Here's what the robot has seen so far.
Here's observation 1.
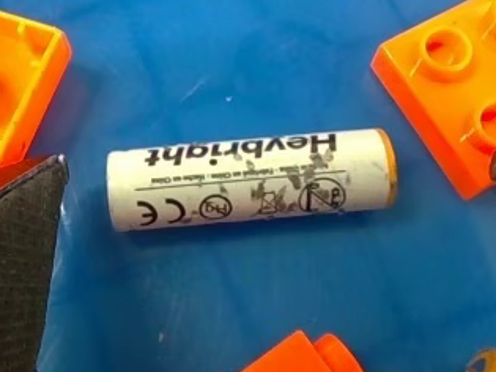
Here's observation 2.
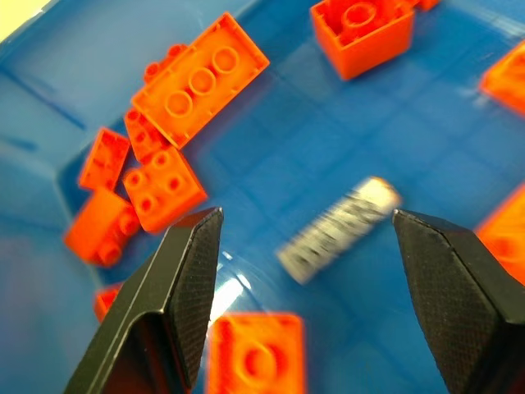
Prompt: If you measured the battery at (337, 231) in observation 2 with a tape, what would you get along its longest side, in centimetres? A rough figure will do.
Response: About 5 cm

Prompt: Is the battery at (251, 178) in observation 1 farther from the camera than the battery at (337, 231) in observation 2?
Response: No

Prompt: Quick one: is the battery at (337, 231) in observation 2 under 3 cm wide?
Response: Yes

